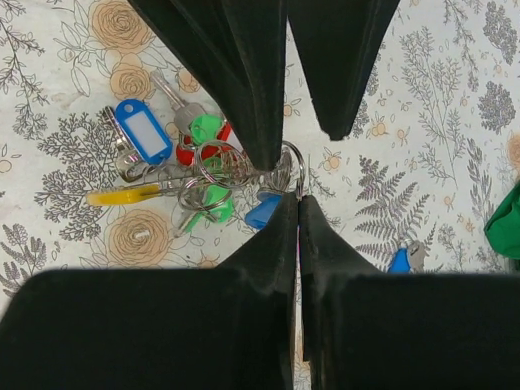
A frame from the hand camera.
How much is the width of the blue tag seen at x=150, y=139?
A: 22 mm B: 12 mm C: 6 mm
A: 22 mm
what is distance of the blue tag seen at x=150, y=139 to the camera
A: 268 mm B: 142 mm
A: 268 mm
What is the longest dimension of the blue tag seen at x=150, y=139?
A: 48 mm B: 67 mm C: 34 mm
A: 48 mm
